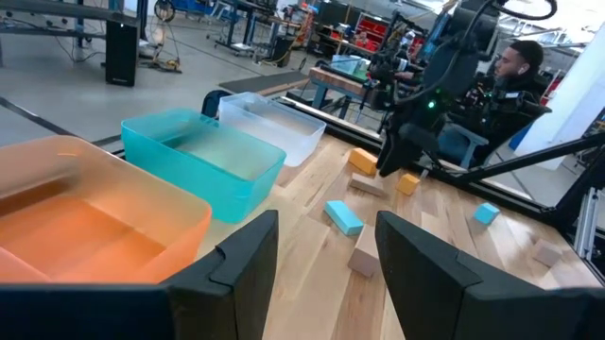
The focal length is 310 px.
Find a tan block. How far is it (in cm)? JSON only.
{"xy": [369, 184], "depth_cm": 56.2}
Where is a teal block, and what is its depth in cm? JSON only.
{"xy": [343, 216], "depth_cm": 43.2}
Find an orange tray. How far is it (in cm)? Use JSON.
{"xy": [101, 225], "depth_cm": 30.4}
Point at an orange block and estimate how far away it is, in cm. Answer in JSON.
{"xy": [362, 159], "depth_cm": 63.5}
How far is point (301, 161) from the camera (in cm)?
55.9
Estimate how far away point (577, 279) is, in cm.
50.4
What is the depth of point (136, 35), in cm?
302.5
